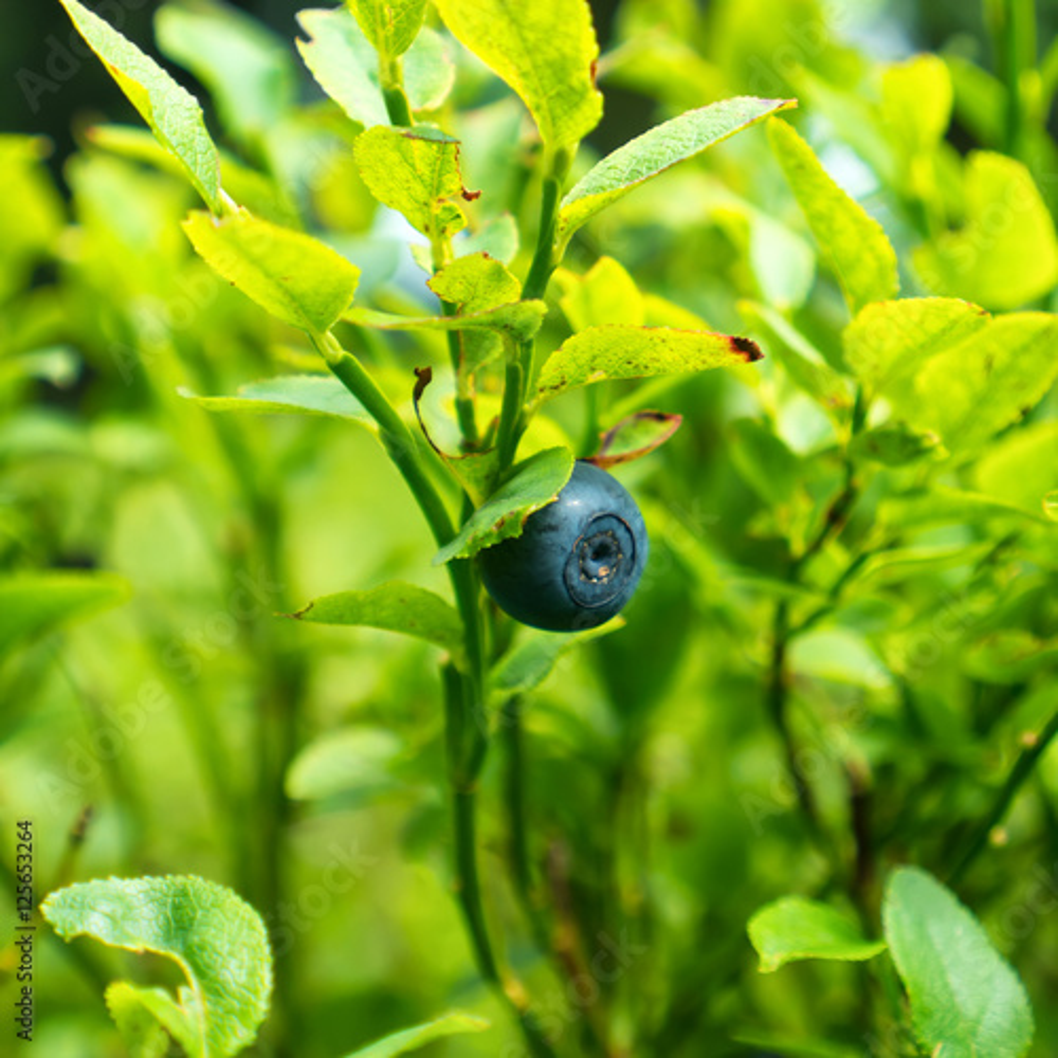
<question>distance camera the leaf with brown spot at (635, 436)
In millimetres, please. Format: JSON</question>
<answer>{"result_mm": 86}</answer>
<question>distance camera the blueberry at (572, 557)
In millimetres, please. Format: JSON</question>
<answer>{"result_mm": 77}</answer>
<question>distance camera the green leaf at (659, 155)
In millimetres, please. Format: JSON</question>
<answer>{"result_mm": 72}</answer>
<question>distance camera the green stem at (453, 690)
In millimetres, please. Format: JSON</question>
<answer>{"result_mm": 86}</answer>
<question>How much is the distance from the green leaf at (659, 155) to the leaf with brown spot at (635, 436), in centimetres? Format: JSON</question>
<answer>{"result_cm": 1.8}</answer>
